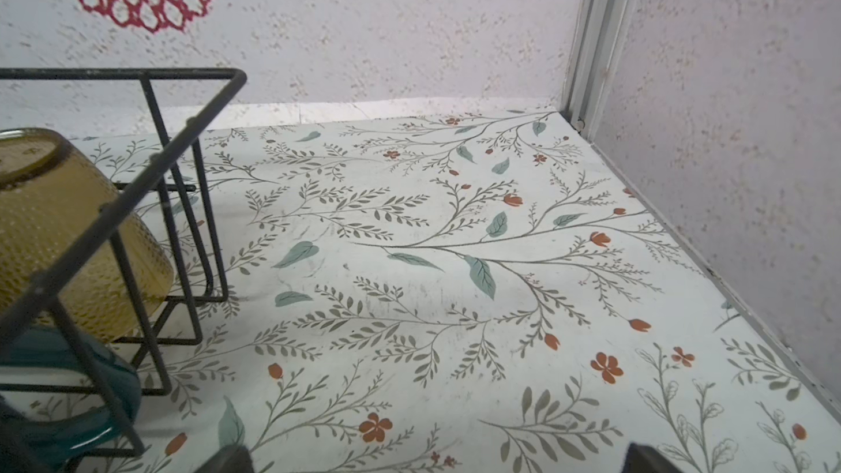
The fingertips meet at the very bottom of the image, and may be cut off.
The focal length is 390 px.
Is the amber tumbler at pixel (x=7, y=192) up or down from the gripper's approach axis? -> The gripper should go up.
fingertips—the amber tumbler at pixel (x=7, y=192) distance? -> Estimated at 0.188 m.
